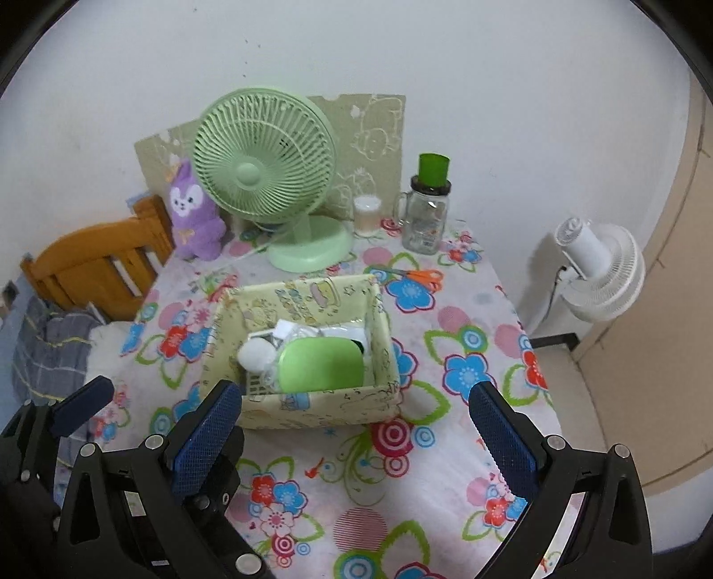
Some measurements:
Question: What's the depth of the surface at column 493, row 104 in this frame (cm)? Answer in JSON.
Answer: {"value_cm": 40.0}

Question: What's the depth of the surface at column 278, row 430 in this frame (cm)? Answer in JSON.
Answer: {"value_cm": 30.1}

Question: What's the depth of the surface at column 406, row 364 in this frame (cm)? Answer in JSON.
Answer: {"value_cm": 35.9}

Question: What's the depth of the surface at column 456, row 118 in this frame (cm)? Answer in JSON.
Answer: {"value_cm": 43.6}

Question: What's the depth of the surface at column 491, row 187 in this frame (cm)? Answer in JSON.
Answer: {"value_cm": 55.2}

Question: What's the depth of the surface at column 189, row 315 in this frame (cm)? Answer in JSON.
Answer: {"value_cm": 42.7}

